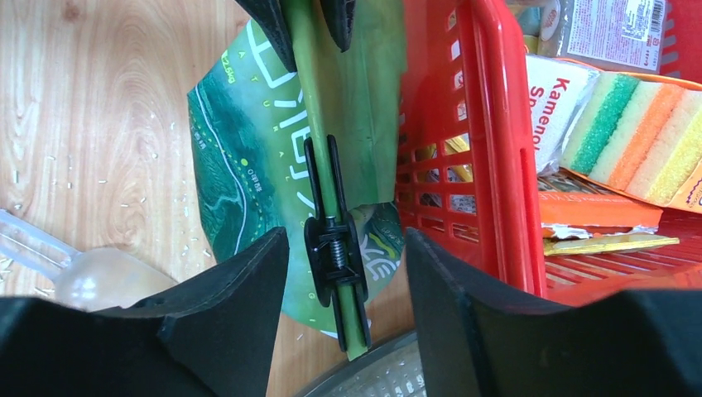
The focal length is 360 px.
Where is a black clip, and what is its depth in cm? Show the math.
Location: (329, 236)
Opposite edges: (306, 248), (357, 238)
Size in pixels = sqrt((357 - 306)^2 + (248 - 238)^2) = 52 px
True size: about 2.1 cm
Distance from the camera = focal length * true size / size in pixels = 360 * 2.1 / 52 = 14.5 cm
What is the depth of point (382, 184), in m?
0.208
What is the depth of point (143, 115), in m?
0.318
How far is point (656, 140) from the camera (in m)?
0.226
